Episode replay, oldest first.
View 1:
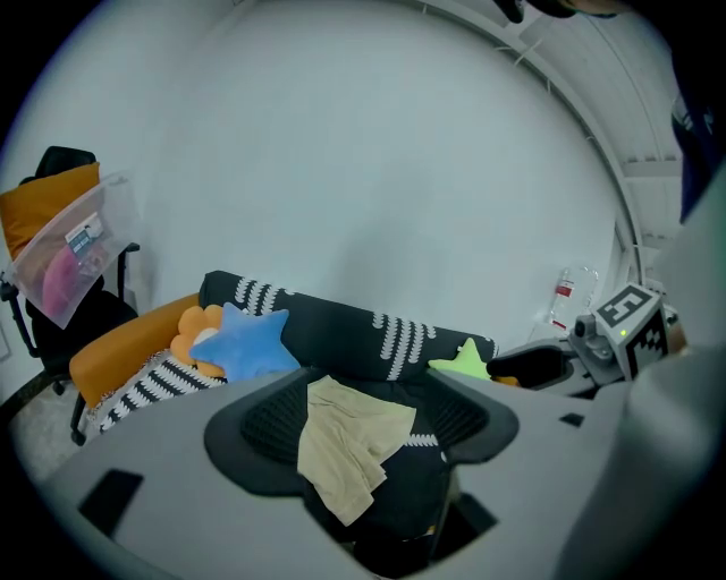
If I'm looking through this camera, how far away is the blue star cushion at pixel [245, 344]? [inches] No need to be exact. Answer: 18 in
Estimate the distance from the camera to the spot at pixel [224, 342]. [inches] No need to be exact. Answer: 17 in
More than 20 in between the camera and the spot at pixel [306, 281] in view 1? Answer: yes
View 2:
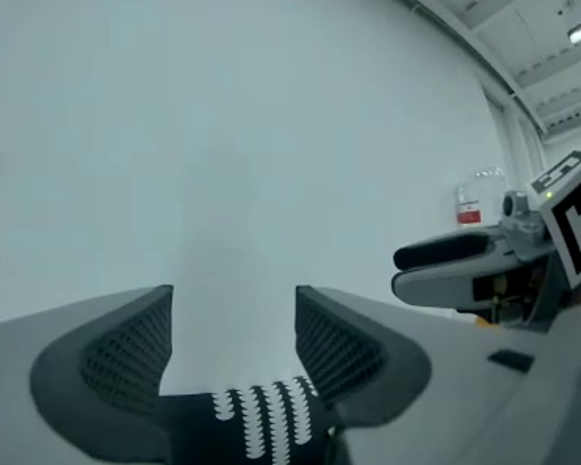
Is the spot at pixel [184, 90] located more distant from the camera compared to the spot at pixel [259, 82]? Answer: no
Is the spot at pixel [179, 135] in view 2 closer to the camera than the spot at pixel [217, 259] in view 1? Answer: yes
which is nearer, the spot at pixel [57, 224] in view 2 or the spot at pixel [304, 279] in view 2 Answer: the spot at pixel [57, 224] in view 2
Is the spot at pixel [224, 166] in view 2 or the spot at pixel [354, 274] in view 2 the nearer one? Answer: the spot at pixel [224, 166] in view 2
